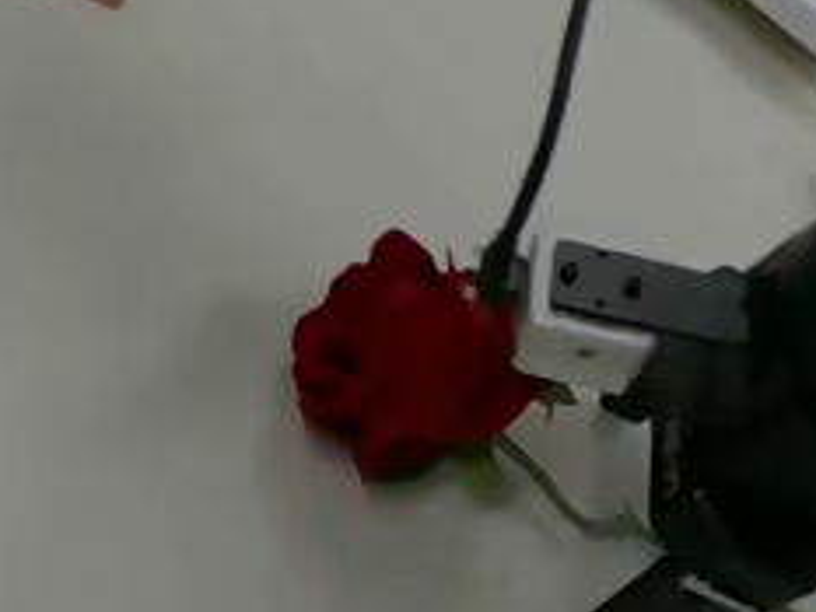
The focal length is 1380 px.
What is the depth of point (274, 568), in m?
0.438
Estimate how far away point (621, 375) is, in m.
0.429
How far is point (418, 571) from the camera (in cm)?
46.5
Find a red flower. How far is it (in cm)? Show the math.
Location: (400, 361)
Edges: (329, 286), (485, 442)
Span in the image = sqrt((485 - 329)^2 + (442 - 286)^2) = 221 px
Physical span ≈ 7.7 cm
Depth = focal length * physical span / span in the image = 1380 * 7.7 / 221 = 48.1 cm
